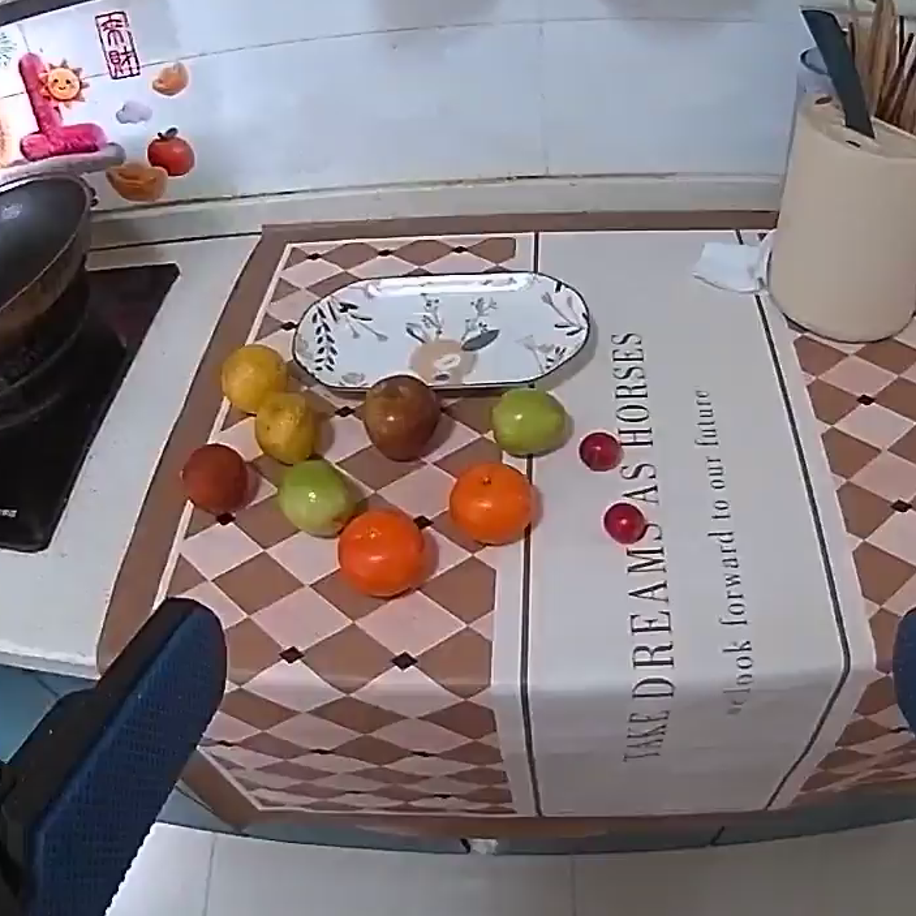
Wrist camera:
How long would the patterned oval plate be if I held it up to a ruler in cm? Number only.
28
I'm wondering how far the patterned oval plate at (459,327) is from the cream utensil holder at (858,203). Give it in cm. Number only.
39
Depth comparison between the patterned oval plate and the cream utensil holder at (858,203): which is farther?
patterned oval plate
